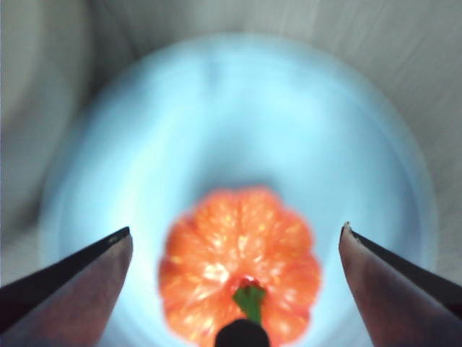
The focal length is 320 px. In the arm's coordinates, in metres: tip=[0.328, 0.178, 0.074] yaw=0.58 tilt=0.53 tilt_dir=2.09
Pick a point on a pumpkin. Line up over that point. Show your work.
Pumpkin: at (242, 271)
Where the gripper would land: (236, 235)
Offset right in the picture ≈ 0.002 m
Offset up in the picture ≈ -0.015 m
Picture right, in the arm's axes = (cos(yaw), sin(yaw)) = (cos(0.58), sin(0.58)) = (0.836, 0.548)
Picture up, in the arm's axes = (-sin(yaw), cos(yaw)) = (-0.548, 0.836)
Move = offset right × picture right + offset up × picture up = 0.002 × (0.836, 0.548) + (-0.015) × (-0.548, 0.836) = (0.010, -0.011) m
Goal = tip + move = (0.328, 0.178) + (0.010, -0.011) = (0.338, 0.167) m
Distance to move = √(0.010² + (-0.011)²) = 0.015 m
Lined up already (within 0.02 m)? 0.015 < 0.02, so yes
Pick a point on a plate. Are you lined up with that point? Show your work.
Plate: at (238, 123)
Where the gripper would land: (236, 235)
Offset right in the picture ≈ 0.002 m
Offset up in the picture ≈ 0.065 m
Picture right, in the arm's axes = (cos(yaw), sin(yaw)) = (cos(0.58), sin(0.58)) = (0.836, 0.548)
Picture up, in the arm's axes = (-sin(yaw), cos(yaw)) = (-0.548, 0.836)
Move = offset right × picture right + offset up × picture up = 0.002 × (0.836, 0.548) + 0.065 × (-0.548, 0.836) = (-0.034, 0.055) m
Goal = tip + move = (0.328, 0.178) + (-0.034, 0.055) = (0.294, 0.233) m
Distance to move = √((-0.034)² + 0.055²) = 0.065 m
Lined up (within 0.02 m)? 0.065 ≥ 0.02, so no
